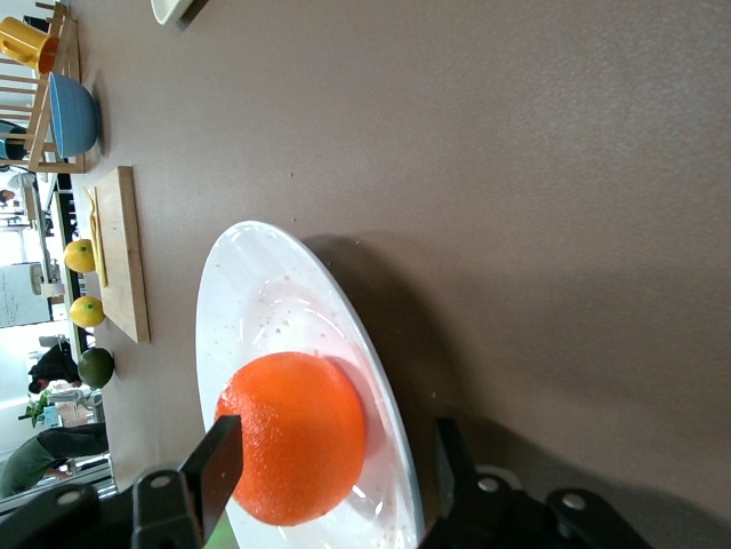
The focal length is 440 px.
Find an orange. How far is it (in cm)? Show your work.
Position in the image: (295, 403)
Edges: (276, 354), (312, 518)
Apparent span = sqrt((312 - 276)^2 + (518 - 354)^2) = 168 px
Actual span ≈ 7.0 cm
Distance = focal length * actual span / apparent span = 440 * 7.0 / 168 = 18.3 cm
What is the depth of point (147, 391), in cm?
67.8
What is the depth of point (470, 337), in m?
0.16
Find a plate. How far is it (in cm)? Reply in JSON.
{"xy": [270, 297], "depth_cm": 25.7}
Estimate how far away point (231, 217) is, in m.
0.33
